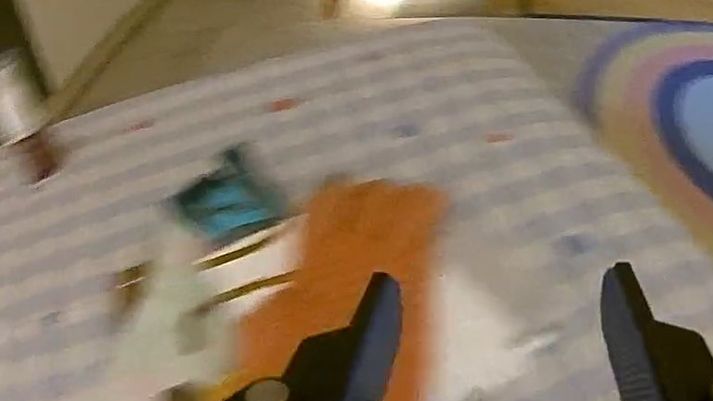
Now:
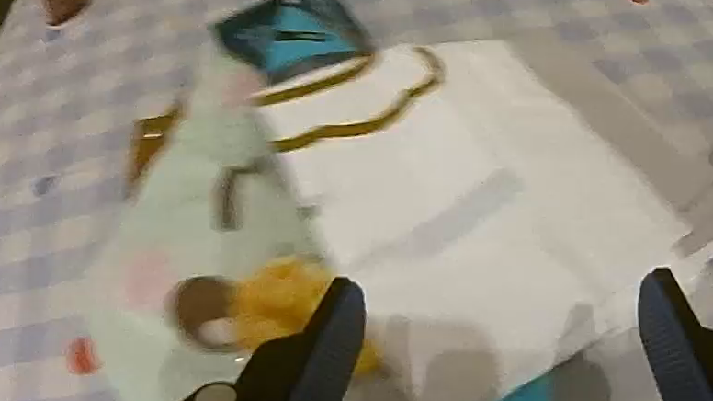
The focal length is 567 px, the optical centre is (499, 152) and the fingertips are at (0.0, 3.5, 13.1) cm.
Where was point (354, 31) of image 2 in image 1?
[272, 197]
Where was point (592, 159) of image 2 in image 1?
[453, 282]
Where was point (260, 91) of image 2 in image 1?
[206, 256]
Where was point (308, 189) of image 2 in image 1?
[248, 325]
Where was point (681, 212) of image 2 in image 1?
[519, 316]
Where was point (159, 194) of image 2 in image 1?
[144, 329]
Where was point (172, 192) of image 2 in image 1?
[153, 327]
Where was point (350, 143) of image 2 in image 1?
[275, 290]
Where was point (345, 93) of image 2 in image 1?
[268, 253]
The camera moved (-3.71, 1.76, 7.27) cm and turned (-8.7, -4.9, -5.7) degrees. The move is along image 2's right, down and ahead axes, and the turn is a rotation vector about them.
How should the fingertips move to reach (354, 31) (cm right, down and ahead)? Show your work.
Same point in image 1: (272, 197)
Lens distortion: too large to triangulate
Estimated depth ≈ 20.8 cm
Right of the camera ≈ -5.6 cm
Down from the camera ≈ -4.6 cm
Offset = (right, down, depth) − fingertips = (-5.6, -4.6, 20.8) − (0.0, 3.5, 13.1) = (-5.6, -8.1, 7.7) cm
Is that point where the fingertips would close? no
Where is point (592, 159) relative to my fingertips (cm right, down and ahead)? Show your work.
Same point in image 1: (453, 282)
Lens distortion: small
Corrected for the turn = (453, 282) rotated by (8.7, 4.9, 5.7) degrees = (494, 191)
Disparity in x = 494 − 592 = -98 px
Pixels from centre = 494 − 499 = -5 px
Depth = (focal length × move right − pixels from centre × move ahead) / disparity = (567 × (-3.71) − (-5) × 7.27) / (-98) = (-2103.57 − (-36.35)) / (-98) = -2067.22 / (-98) = 21.1 cm
Right of the camera = (x − centre x) × depth / focal length = (592 − 499) × 21.1 / 567 = 3.5 cm
Down from the camera = (y − centre y) × depth / focal length = (159 − 152) × 21.1 / 567 = 0.3 cm
Offset = (right, down, depth) − fingertips = (3.5, 0.3, 21.1) − (0.0, 3.5, 13.1) = (3.5, -3.2, 8.0) cm
Is that point where the fingertips would close? no
